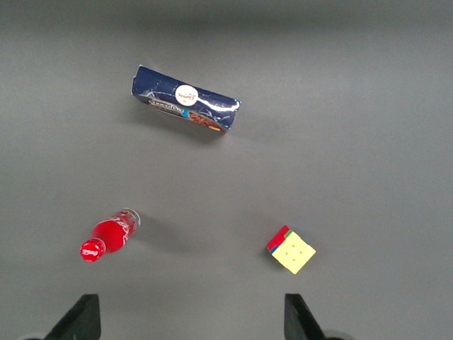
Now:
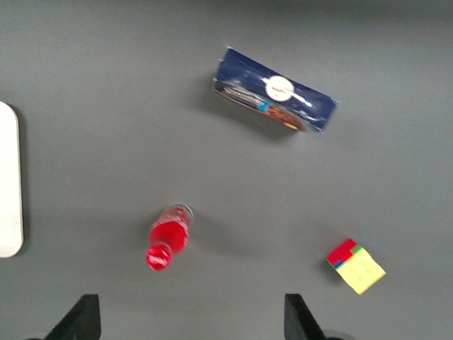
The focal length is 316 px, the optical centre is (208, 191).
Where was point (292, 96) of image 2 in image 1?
[197, 100]
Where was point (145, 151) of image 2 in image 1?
[90, 164]
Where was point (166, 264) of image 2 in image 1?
[97, 255]
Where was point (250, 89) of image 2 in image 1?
[163, 98]
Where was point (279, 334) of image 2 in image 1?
[234, 323]
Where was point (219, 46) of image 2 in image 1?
[145, 66]
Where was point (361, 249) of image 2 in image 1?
[292, 232]
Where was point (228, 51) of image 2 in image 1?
[140, 68]
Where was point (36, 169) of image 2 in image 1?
out of view
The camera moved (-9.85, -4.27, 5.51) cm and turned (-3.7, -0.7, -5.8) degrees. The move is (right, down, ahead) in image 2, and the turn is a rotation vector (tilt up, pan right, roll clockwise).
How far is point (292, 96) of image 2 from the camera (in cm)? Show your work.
In image 1: (197, 100)
Lens distortion: small
Corrected for the turn = (197, 100) rotated by (3.7, 0.7, 5.8) degrees = (211, 77)
Disparity in x = 211 - 292 = -81 px
Pixels from centre = 211 - 208 = 3 px
Depth = (focal length * move right - pixels from centre * move ahead) / disparity = (316 * (-9.85) - 3 * 5.51) / (-81) = (-3112.6 - 16.53) / (-81) = -3129.13 / (-81) = 38.6 cm
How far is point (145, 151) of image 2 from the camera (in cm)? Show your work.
In image 1: (90, 164)
Lens distortion: small
Corrected for the turn = (90, 164) rotated by (3.7, 0.7, 5.8) degrees = (98, 132)
Disparity in x = 98 - 145 = -47 px
Pixels from centre = 98 - 208 = -110 px
Depth = (focal length * move right - pixels from centre * move ahead) / disparity = (316 * (-9.85) - (-110) * 5.51) / (-47) = (-3112.6 - (-606.1)) / (-47) = -2506.5 / (-47) = 53.3 cm
